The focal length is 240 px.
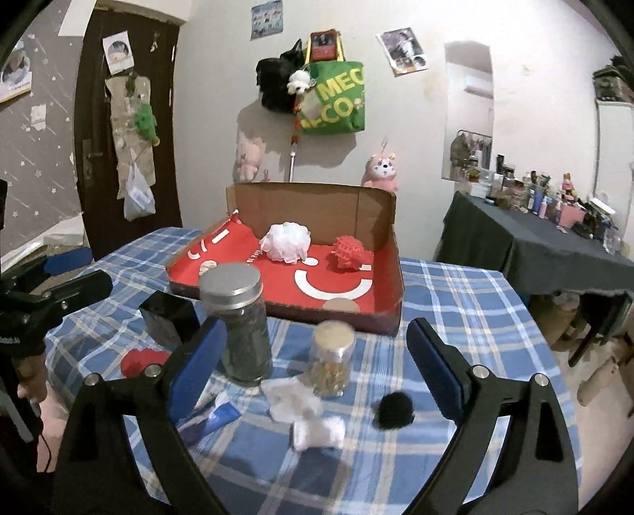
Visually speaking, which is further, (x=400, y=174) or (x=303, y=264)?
(x=400, y=174)

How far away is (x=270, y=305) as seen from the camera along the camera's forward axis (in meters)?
0.307

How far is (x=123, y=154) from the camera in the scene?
99.8 centimetres

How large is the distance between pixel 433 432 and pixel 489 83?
1.543m

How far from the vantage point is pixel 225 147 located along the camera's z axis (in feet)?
4.511

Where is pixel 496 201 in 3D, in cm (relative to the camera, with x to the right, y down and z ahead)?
(87.9, -25.1, 92.9)

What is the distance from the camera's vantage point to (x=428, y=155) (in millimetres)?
1130

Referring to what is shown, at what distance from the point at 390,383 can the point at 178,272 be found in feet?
1.173

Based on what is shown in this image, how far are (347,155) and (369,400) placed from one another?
4.056ft

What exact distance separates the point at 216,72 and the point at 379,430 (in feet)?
5.851

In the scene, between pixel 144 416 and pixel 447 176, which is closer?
pixel 144 416

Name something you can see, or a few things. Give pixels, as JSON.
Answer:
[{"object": "red mesh ball", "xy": [348, 251]}, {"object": "white mesh pouf", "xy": [286, 241]}]

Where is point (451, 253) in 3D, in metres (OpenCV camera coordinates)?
(0.713, 0.005, 1.143)

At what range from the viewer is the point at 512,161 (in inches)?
38.83

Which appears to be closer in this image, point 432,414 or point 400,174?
point 432,414

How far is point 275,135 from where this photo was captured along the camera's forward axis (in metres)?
1.279

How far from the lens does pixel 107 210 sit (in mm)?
996

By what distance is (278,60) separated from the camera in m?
0.895
